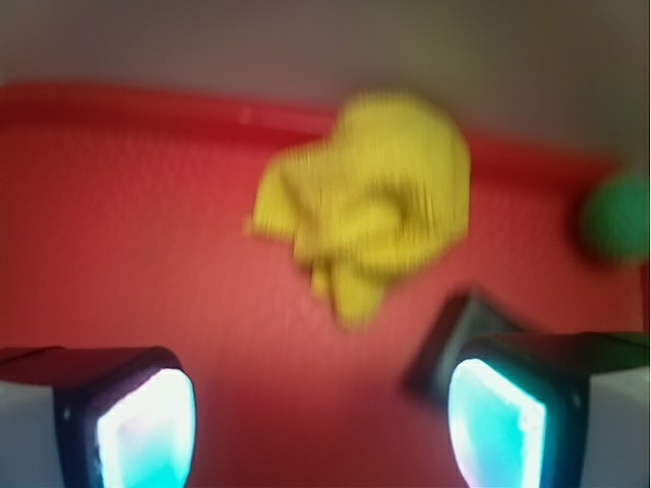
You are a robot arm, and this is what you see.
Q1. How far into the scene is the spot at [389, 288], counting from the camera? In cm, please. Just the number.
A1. 16.1

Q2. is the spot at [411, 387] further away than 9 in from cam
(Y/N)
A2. N.

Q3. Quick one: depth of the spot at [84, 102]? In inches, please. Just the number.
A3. 6.8

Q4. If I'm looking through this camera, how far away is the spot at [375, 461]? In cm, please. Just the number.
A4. 14.3

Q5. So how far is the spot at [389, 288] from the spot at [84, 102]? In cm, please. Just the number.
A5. 18.9

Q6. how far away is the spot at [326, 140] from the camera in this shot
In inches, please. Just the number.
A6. 6.9

